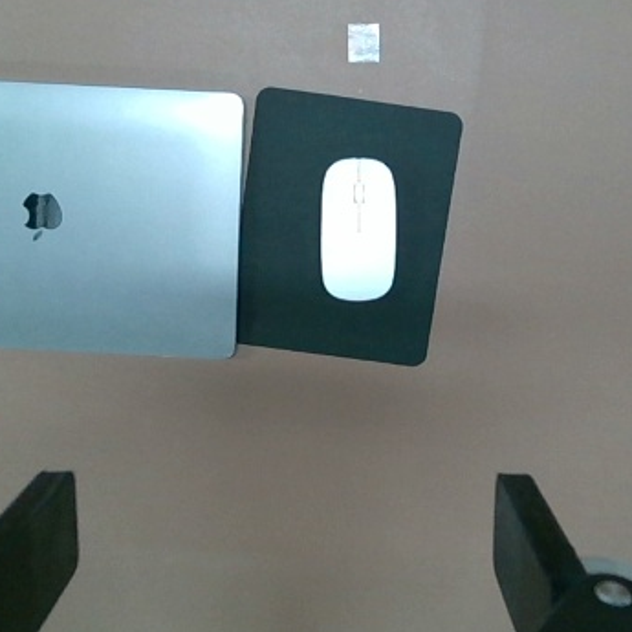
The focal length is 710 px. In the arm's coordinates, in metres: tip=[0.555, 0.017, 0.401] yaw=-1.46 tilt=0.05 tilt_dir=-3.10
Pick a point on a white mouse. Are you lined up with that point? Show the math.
White mouse: pixel (356, 185)
Going straight down, the gripper lands at: (320, 231)
Offset right in the picture ~ 0.029 m
Offset up in the picture ~ 0.035 m
Picture right, in the arm's axes = (cos(yaw), sin(yaw)) = (cos(-1.46), sin(-1.46)) = (0.111, -0.994)
Picture up, in the arm's axes = (-sin(yaw), cos(yaw)) = (0.994, 0.111)
Move = offset right * picture right + offset up * picture up = 0.029 * (0.111, -0.994) + 0.035 * (0.994, 0.111) = (0.038, -0.025) m
New position = tip + move = (0.555, 0.017) + (0.038, -0.025) = (0.593, -0.008) m
Length of the move = sqrt(0.038**2 + (-0.025)**2) = 0.045 m
Lined up (within 0.02 m)? 0.045 >= 0.02, so no
